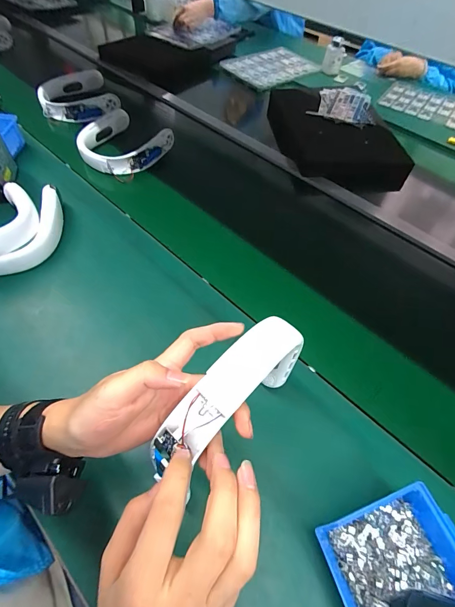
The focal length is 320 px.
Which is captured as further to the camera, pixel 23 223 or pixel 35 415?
pixel 23 223

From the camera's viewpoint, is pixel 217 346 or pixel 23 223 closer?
pixel 217 346

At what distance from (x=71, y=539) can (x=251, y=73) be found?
1427 millimetres

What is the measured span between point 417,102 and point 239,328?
1.322m

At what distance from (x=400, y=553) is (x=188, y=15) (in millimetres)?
1683

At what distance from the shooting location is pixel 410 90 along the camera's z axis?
121.2 centimetres

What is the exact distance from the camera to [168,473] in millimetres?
232

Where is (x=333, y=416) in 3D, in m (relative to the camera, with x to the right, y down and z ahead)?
(0.150, 0.161, 0.460)

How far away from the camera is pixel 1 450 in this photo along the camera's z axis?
30.2 cm

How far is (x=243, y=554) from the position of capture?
195 millimetres

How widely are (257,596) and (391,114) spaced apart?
4.299ft

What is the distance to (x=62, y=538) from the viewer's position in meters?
0.385

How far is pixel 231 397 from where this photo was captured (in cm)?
28.4

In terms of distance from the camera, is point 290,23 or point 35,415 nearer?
point 35,415

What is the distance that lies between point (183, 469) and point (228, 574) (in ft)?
0.222

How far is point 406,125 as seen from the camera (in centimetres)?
103.6

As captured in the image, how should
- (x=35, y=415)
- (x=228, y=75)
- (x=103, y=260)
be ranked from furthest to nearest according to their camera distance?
(x=228, y=75) > (x=103, y=260) > (x=35, y=415)

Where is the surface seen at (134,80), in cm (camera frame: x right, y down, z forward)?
(-32.9, -78.7, 114.2)

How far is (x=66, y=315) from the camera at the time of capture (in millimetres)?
566

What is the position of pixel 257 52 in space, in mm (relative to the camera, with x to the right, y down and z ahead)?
(120, -1001, 1288)

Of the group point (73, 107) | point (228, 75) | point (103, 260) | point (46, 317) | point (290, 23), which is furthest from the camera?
point (290, 23)

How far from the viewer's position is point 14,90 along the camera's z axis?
1.134 meters

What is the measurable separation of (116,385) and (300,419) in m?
0.298
